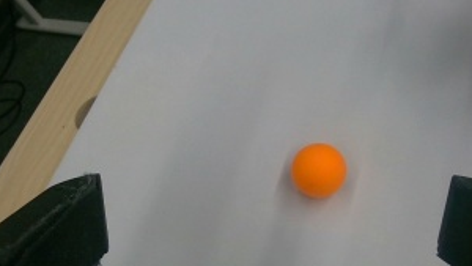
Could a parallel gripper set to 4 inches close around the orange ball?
Yes

